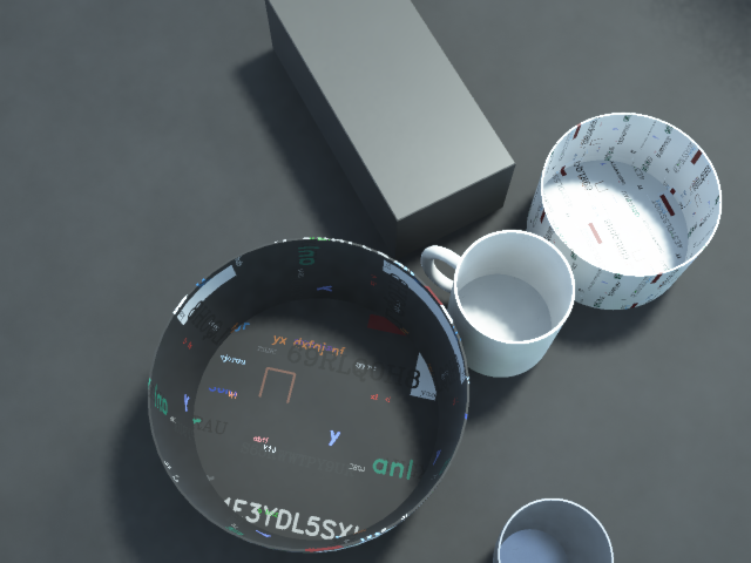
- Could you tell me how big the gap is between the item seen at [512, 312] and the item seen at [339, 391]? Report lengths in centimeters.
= 1
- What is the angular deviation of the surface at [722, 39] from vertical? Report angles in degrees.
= 90
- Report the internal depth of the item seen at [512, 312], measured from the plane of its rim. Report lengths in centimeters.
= 9
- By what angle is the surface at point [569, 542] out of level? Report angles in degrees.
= 82
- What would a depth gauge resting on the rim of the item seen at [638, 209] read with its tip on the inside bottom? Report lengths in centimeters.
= 8
